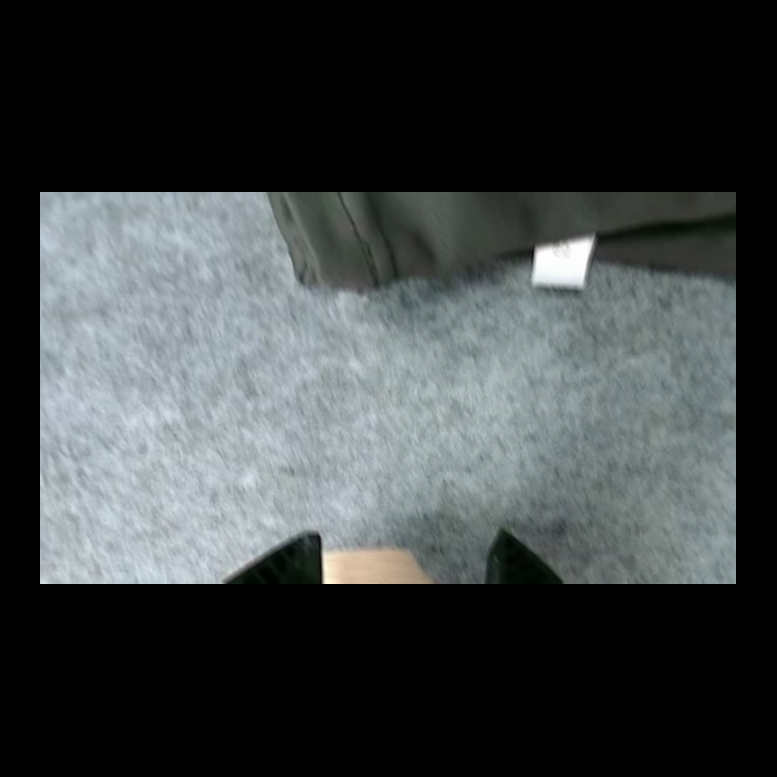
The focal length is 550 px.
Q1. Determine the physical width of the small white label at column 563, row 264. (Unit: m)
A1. 0.016

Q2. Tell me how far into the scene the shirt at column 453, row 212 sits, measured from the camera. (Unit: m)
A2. 0.148

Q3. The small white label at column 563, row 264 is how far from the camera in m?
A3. 0.154

